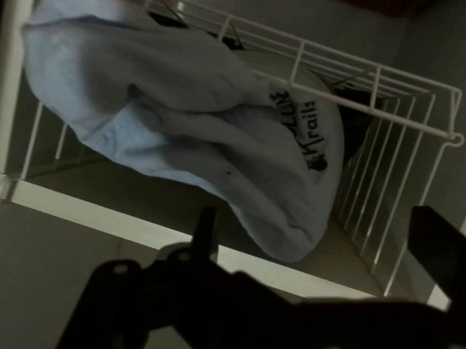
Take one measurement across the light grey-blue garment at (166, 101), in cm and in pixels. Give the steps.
True span ≈ 18.8 cm
Edge pixels: (30, 20), (315, 190)
Span in the image = √((315 − 30)² + (190 − 20)²) = 332 px
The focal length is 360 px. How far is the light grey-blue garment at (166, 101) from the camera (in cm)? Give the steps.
Depth = focal length × true span ÷ span in the image = 360 × 18.8 ÷ 332 = 20.4 cm
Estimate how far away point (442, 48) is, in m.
0.37
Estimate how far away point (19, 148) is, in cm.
26.3
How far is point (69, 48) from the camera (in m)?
0.18
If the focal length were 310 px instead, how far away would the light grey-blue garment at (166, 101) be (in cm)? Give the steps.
Depth = focal length × true span ÷ span in the image = 310 × 18.8 ÷ 332 = 17.6 cm
